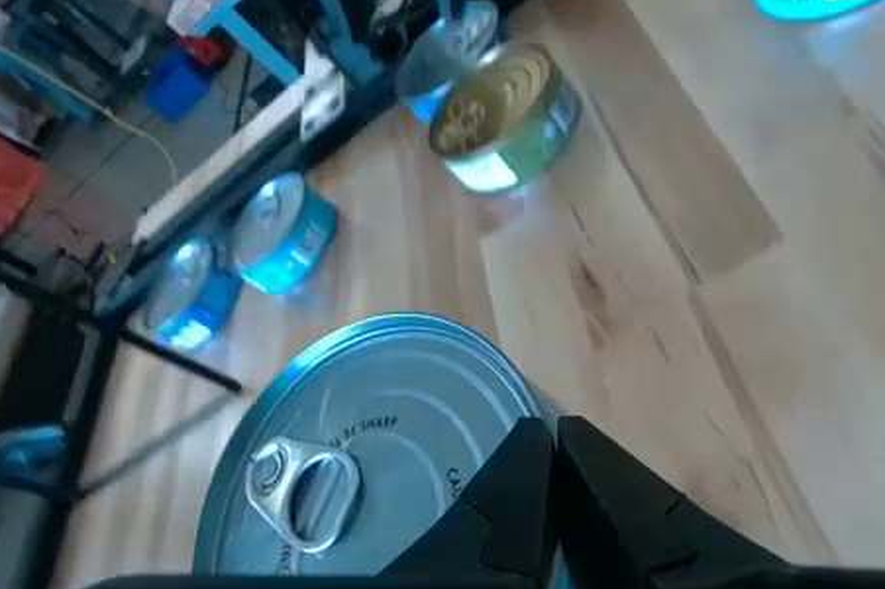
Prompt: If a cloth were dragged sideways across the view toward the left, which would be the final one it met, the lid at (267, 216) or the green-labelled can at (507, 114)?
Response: the lid

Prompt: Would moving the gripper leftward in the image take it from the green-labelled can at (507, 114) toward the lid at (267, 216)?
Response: yes

